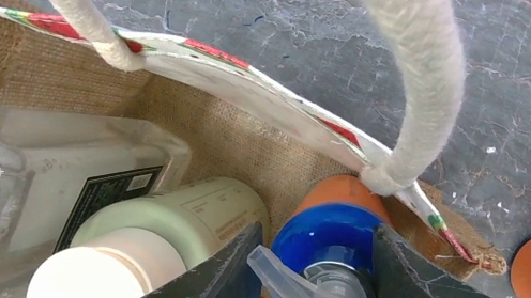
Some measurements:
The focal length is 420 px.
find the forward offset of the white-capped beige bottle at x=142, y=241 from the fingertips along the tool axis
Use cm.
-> 0.5 cm.
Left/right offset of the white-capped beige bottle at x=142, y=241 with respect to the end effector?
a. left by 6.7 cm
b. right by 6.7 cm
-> a. left by 6.7 cm
